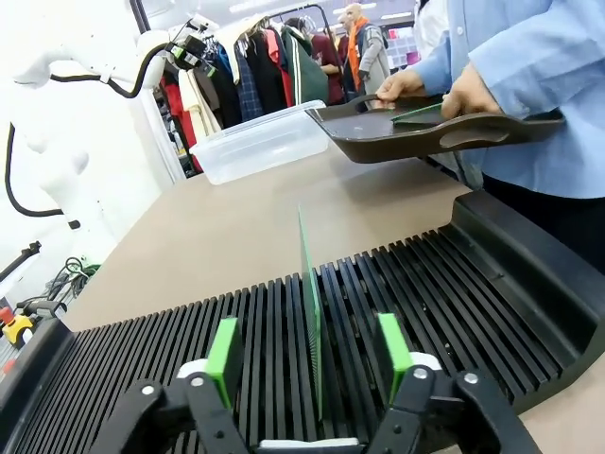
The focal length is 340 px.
[request] By how much does the camera's distance to the surface at 216,18 exceed its distance to the surface at 199,366 in centimetres? Round it. Don't use digits.
[reply] four hundred sixty-seven centimetres
[request] Looking from the camera, how much further away is the surface at 230,288 than the surface at 388,325 in centimetres? Round it. Don't use digits.
[reply] twenty-two centimetres
[request] Can you tell how far the surface at 387,183 is from the camera in centimetres? Round it. Don't use digits.
[reply] forty-eight centimetres
[request] Report the depth value at the surface at 232,71. In centimetres, please. Round it. Don't use digits.
[reply] one hundred seventy-seven centimetres
[request] What's the depth of the surface at 496,261 in this frame in centimetres? Round it. Don't use digits.
[reply] twenty-two centimetres
[request] distance from the surface at 230,288 to the surface at 387,183 in centimetres? Round it. Don't use digits.
[reply] twenty-seven centimetres
[request] Distance from the surface at 388,325 to the surface at 496,261 in centimetres? Round it. Don't use digits.
[reply] fourteen centimetres
